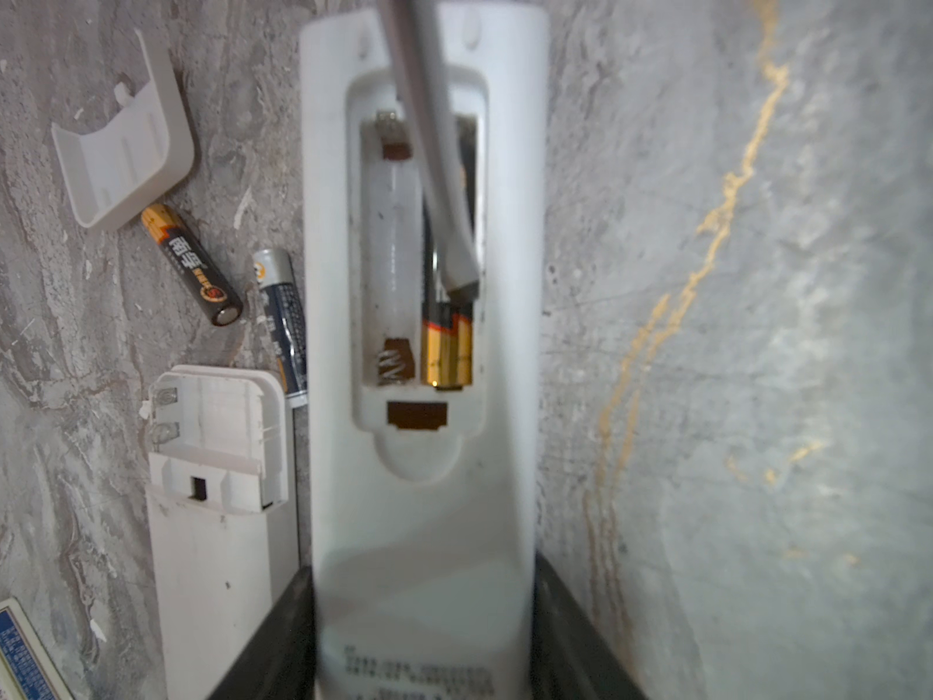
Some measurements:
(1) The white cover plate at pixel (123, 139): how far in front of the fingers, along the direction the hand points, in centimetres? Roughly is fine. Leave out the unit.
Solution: 10
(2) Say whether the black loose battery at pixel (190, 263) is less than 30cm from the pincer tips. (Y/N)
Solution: Y.
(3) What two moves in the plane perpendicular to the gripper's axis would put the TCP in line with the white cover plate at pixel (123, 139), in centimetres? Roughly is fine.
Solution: 10 left; 9 up
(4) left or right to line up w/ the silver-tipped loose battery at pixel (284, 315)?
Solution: left
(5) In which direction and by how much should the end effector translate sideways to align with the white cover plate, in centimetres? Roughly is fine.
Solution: 10 left
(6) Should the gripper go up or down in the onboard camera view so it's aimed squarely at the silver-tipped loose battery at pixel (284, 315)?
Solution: up
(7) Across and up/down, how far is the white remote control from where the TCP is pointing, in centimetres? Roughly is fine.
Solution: 0 right; 3 up
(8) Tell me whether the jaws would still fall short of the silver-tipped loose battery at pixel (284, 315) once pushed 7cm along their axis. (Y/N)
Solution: N.
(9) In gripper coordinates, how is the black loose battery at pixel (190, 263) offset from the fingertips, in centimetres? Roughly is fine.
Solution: 7 left; 6 up; 6 forward
